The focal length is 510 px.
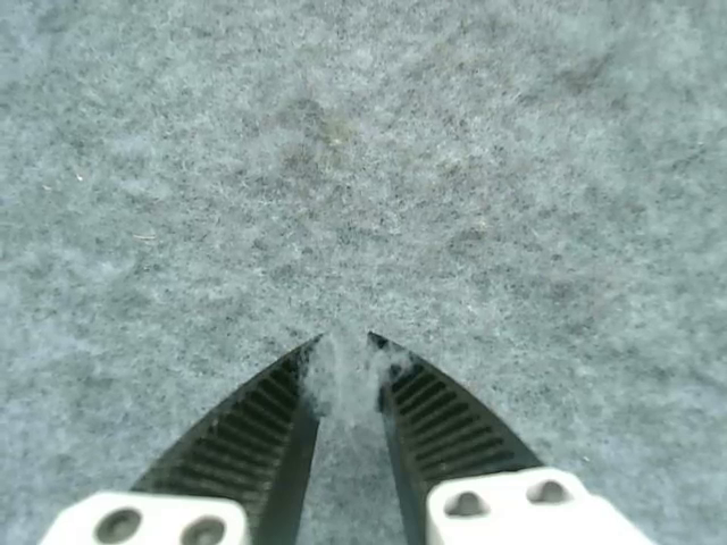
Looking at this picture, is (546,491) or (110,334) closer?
(546,491)

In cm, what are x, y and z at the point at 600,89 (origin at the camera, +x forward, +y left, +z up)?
(14.1, -6.5, 5.0)

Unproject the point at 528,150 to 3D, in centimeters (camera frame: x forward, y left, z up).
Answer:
(14.1, -4.5, 3.3)

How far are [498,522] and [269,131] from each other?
11.4cm

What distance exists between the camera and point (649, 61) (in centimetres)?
14.1

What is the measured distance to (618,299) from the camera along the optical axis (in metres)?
0.14

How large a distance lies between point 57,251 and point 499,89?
0.430 feet

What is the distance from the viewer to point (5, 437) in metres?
0.14

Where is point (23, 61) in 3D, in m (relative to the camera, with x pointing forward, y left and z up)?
(0.150, 0.100, 0.061)

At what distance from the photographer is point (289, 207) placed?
0.466 feet

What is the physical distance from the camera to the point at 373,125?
143 mm

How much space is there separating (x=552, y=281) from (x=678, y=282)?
0.107ft

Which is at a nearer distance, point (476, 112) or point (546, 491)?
point (546, 491)

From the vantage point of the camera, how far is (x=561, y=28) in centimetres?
14.3

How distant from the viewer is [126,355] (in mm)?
140

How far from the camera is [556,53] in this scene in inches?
5.62

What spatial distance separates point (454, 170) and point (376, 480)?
85mm

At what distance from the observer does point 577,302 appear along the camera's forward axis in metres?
0.14

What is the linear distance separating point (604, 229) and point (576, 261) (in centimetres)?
1.2

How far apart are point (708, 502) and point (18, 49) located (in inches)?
8.96

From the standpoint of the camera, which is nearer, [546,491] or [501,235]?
[546,491]
